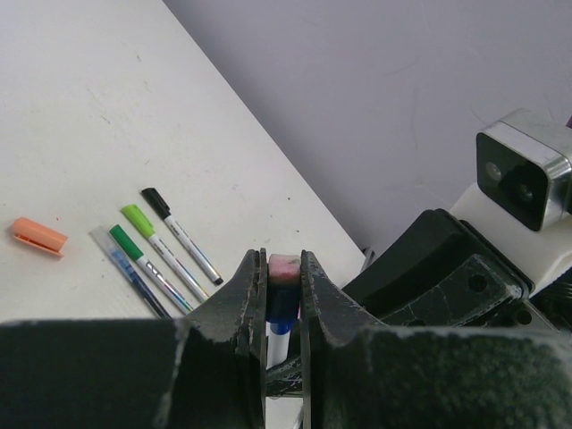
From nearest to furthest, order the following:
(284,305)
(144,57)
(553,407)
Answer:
(553,407) < (284,305) < (144,57)

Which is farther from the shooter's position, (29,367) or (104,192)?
(104,192)

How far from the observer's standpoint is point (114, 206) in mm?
373

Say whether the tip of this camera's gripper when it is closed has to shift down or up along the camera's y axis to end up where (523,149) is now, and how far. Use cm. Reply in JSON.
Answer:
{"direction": "up", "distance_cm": 4.6}

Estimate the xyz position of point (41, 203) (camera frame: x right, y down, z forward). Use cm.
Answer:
(-22.8, -1.4, 32.2)

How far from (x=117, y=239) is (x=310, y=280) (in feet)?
0.976

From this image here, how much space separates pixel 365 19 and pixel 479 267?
0.533 meters

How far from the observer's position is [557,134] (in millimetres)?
142

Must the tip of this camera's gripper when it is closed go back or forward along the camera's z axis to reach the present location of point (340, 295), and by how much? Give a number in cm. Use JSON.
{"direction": "back", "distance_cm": 5.3}

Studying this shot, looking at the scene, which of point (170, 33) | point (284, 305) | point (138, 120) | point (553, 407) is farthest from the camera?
point (170, 33)

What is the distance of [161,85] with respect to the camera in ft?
1.708

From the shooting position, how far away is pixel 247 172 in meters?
0.562

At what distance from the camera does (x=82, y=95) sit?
1.354 ft

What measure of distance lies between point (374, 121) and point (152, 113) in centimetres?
36.8

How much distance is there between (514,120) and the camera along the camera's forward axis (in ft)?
0.507

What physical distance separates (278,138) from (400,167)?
243mm

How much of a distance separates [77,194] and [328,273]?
381 mm

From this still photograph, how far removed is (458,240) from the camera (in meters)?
0.169

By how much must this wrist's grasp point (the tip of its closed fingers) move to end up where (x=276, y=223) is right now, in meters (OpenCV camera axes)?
(-0.015, -0.009, 0.401)

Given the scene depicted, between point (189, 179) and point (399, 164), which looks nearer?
point (189, 179)

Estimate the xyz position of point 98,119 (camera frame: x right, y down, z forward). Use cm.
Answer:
(-22.2, -11.7, 41.2)

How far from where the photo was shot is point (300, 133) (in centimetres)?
68.2

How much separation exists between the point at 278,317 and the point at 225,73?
657 mm

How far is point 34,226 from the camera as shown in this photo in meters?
0.289

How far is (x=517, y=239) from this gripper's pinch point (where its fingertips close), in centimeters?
10.9

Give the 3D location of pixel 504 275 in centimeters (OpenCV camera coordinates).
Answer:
(9.3, 2.5, 14.8)
